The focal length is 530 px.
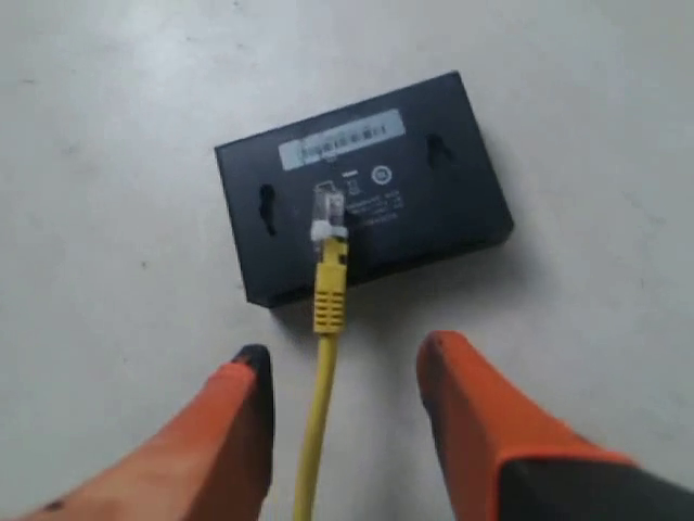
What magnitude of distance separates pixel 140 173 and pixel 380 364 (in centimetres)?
11.7

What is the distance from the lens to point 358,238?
0.166 metres

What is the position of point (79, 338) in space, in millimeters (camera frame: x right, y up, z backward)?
(-96, -35, -194)

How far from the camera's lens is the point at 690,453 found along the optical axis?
0.161 m

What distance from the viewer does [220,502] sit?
0.253 feet

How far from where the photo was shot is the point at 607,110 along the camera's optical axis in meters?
0.189

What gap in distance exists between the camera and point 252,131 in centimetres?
20.5

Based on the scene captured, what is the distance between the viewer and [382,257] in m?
0.164

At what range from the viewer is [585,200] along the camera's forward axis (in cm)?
18.1

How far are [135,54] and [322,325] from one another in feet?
0.478

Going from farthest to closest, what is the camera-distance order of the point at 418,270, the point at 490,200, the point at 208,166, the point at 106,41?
the point at 106,41 > the point at 208,166 > the point at 418,270 > the point at 490,200

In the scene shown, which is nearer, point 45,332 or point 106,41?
point 45,332

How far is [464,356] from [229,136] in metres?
0.137

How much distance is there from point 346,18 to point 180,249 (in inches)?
4.35

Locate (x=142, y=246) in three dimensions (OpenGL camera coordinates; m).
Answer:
(-0.075, -0.003, -0.200)

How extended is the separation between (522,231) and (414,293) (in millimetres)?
42

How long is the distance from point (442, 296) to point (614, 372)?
57mm

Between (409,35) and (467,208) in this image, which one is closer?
(467,208)

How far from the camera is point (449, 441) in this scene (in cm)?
10.3

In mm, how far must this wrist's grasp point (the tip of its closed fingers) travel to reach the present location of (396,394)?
59

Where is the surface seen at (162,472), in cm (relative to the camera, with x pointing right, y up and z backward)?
(-2.4, -3.1, -7.1)

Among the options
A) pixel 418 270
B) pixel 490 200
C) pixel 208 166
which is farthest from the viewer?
pixel 208 166

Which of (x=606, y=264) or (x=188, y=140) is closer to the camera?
(x=606, y=264)

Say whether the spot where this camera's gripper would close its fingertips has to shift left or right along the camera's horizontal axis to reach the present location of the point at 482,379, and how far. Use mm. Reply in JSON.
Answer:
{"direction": "right", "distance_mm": 23}

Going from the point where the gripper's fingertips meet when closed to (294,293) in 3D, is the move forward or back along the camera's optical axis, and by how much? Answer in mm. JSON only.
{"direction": "forward", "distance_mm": 51}

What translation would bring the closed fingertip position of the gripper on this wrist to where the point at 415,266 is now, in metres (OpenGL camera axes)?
(0.022, 0.025, -0.059)

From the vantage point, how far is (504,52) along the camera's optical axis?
0.654 feet
